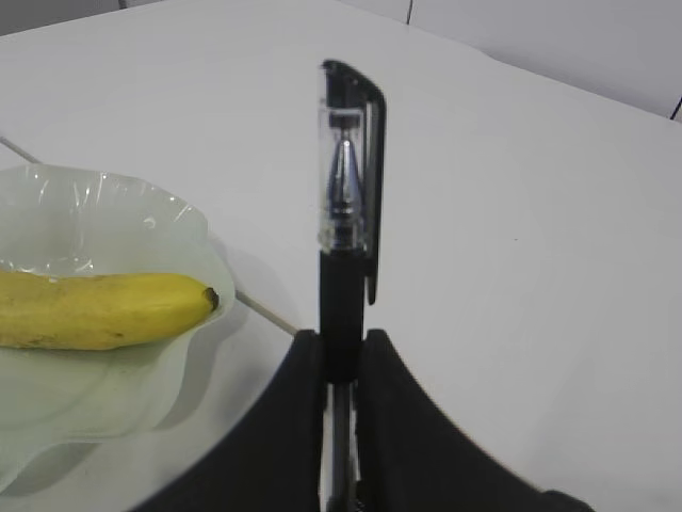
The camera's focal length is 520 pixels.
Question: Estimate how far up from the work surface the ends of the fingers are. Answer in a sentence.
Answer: The drop is 0.162m.

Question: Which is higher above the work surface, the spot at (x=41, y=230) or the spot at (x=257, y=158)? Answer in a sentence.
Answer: It's the spot at (x=41, y=230).

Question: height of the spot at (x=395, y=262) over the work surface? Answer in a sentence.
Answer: Its height is 0.000m.

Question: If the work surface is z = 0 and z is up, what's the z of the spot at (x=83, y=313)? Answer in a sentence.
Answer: It's 0.043m up.

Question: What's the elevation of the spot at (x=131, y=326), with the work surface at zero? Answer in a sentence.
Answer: It's 0.043m up.

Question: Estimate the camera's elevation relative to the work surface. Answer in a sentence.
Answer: The camera is at 0.258m.

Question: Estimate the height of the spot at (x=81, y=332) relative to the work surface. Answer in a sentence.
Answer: Its height is 0.035m.

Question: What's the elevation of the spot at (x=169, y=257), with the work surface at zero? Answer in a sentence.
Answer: It's 0.036m up.

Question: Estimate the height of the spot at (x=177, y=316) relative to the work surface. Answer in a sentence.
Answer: It's 0.051m up.

